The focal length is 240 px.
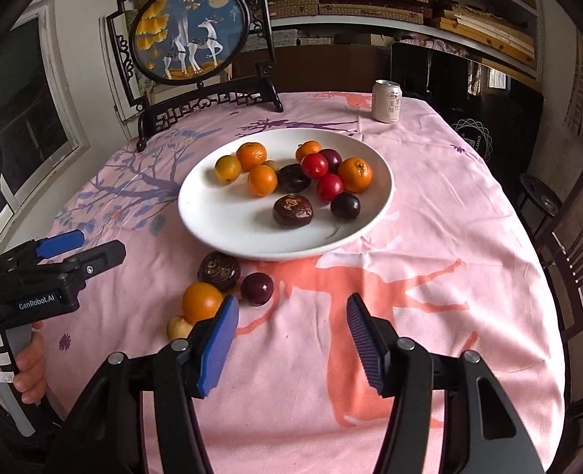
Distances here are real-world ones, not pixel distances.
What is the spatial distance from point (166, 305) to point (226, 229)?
103 millimetres

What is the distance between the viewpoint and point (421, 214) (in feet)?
0.802

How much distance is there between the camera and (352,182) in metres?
0.253

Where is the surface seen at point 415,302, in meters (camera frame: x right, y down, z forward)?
(0.106, 0.056, 0.178)

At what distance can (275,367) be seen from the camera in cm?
15.9

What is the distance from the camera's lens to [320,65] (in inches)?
37.63

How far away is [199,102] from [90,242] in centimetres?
44.4

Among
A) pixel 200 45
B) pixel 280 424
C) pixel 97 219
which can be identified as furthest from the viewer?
pixel 200 45

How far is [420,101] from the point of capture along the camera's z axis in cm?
55.1

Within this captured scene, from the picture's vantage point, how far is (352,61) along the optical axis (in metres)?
0.901

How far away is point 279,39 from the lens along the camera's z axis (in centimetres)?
94.2

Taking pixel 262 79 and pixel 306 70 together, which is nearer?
pixel 262 79

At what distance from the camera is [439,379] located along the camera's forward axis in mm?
59

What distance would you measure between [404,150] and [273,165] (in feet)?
0.725

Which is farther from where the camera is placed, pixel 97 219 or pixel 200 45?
pixel 200 45

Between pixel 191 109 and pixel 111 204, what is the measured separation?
0.343m

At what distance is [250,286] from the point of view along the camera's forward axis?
7.28 inches

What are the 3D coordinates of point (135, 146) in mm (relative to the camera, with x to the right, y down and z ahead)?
(-434, -253, 520)

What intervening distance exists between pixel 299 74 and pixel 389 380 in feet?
4.264

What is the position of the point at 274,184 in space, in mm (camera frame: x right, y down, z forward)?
(-19, -60, 267)

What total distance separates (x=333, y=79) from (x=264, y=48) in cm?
42.5

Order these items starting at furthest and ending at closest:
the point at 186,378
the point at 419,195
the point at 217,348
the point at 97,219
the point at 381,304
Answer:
the point at 97,219 > the point at 419,195 > the point at 381,304 > the point at 217,348 > the point at 186,378

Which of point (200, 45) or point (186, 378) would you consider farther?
point (200, 45)
